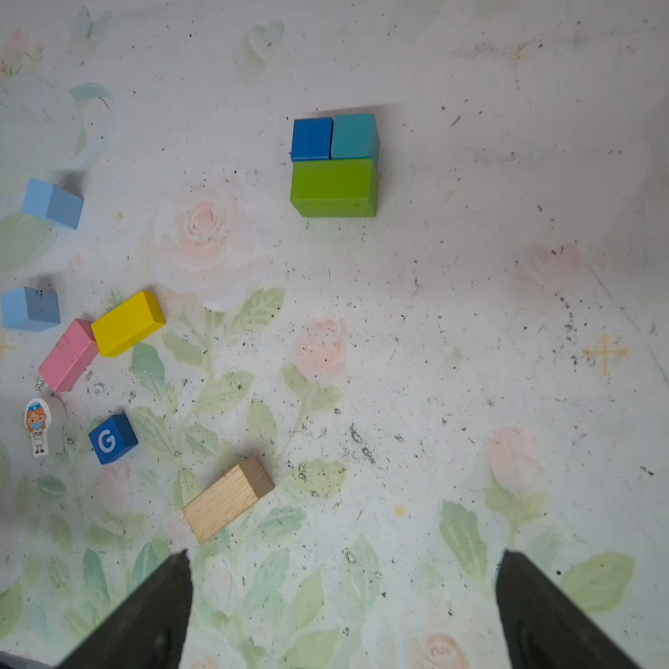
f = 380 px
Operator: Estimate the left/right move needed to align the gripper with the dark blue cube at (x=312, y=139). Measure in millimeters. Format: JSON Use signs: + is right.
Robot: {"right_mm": -21}
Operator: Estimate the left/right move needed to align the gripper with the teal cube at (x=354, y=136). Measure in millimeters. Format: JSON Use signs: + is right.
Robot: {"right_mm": 10}
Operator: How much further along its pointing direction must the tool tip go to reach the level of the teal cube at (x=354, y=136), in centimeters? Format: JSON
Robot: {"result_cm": 24.7}
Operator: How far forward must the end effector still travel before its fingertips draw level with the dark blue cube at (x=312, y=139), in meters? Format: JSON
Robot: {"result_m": 0.256}
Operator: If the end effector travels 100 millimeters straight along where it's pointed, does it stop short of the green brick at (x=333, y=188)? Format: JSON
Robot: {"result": true}
